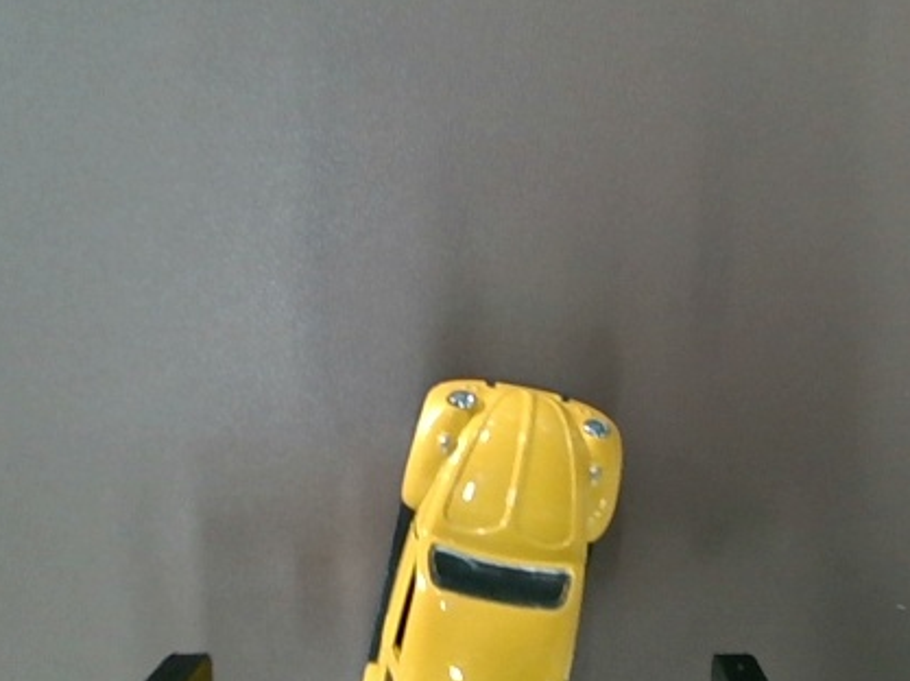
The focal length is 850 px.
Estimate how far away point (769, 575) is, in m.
0.204
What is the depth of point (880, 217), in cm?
20.3
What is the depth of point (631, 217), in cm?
19.8
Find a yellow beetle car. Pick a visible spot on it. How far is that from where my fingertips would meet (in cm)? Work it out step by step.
Where the fingertips would meet: at (464, 669), depth: about 16.4 cm
Yellow beetle car: at (513, 472), depth: about 17.3 cm
Forward = object depth - fingertip depth = 17.3 - 16.4 = 0.9 cm
Right of the fingertips: about 1.0 cm
Down from the fingertips: about -3.7 cm
Distance = sqrt(forward^2 + right^2 + down^2) = sqrt(0.9^2 + 1.0^2 + (-3.7)^2) = 3.9 cm
